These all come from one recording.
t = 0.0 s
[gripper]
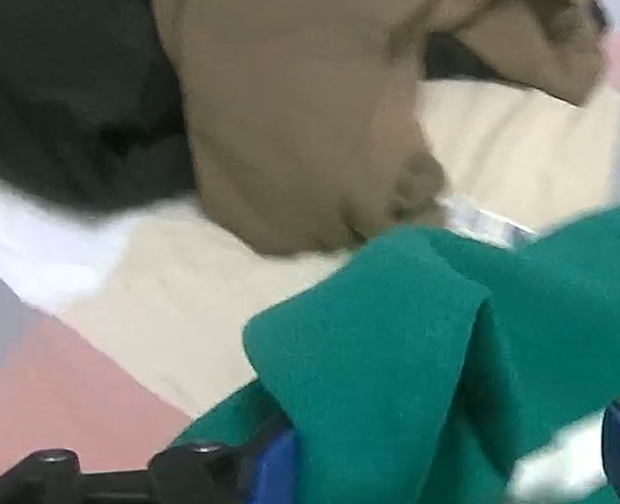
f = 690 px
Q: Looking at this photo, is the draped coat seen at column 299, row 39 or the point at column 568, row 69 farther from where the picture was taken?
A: The point at column 568, row 69 is further away.
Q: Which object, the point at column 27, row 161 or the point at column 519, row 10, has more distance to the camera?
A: Looks like the point at column 519, row 10.
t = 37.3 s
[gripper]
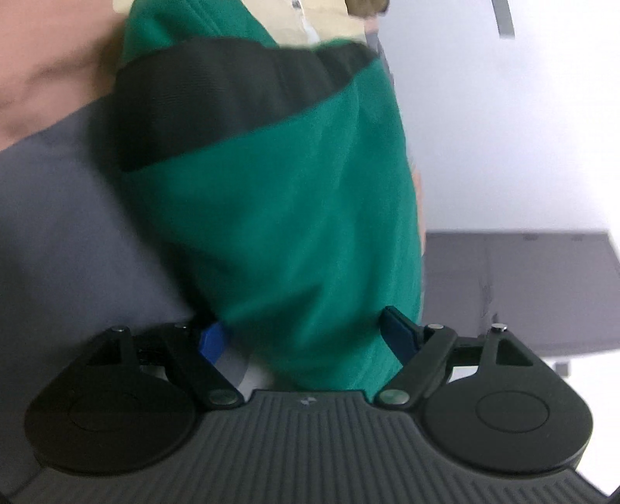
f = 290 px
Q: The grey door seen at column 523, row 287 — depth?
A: Roughly 1376 mm from the viewpoint.
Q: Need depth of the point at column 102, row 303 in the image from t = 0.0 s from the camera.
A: Estimated at 360 mm.
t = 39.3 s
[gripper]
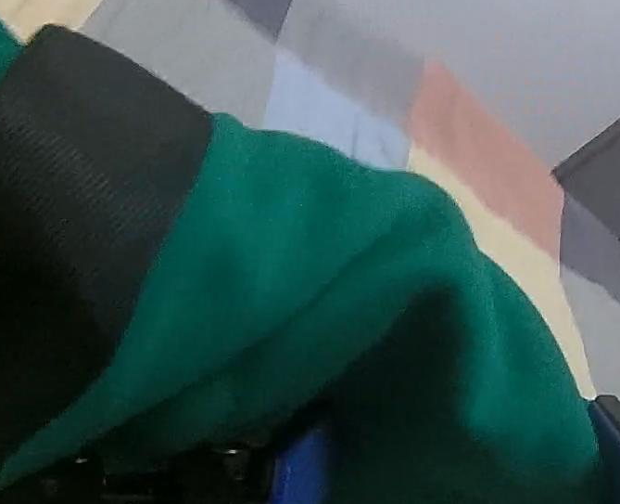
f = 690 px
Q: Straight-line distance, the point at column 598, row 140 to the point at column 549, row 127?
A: Just about 173 mm.
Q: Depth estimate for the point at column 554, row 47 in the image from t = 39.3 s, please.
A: Close to 1845 mm.
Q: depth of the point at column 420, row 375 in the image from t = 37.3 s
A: Around 69 mm.
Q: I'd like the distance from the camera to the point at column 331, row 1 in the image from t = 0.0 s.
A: It's roughly 412 mm from the lens.
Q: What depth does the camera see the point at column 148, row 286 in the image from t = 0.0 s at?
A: Roughly 373 mm from the viewpoint.
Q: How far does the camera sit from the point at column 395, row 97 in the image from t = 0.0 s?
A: Around 414 mm.
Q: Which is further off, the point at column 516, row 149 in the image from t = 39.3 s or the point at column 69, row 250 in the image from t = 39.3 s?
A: The more distant is the point at column 516, row 149 in the image from t = 39.3 s.
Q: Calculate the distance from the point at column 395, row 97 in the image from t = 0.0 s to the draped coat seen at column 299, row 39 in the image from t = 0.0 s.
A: Estimated: 69 mm.
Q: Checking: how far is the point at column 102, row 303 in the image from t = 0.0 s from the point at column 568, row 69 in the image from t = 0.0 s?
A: Approximately 446 mm.
